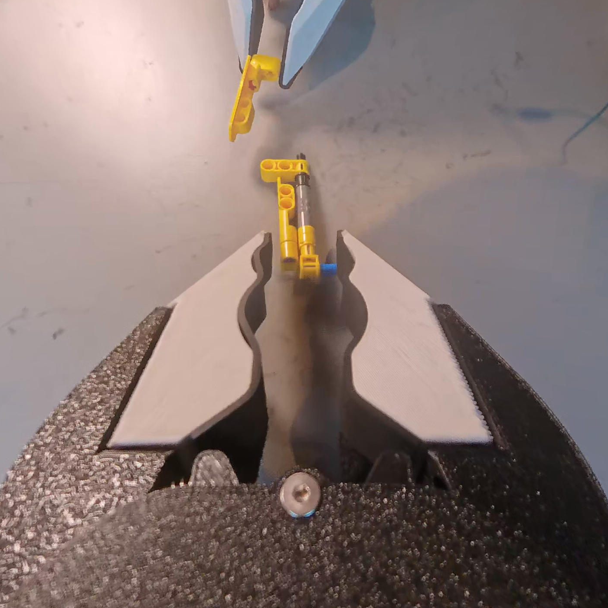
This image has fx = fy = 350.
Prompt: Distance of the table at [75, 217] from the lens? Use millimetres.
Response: 169 mm.

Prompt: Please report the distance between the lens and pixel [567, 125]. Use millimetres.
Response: 173 mm.

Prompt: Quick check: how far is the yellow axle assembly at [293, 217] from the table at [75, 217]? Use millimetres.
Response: 108 mm.

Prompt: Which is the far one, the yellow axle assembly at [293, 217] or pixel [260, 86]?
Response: Pixel [260, 86].

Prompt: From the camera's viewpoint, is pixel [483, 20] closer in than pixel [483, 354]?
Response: No.

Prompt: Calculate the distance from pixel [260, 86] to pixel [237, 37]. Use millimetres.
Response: 26 mm.

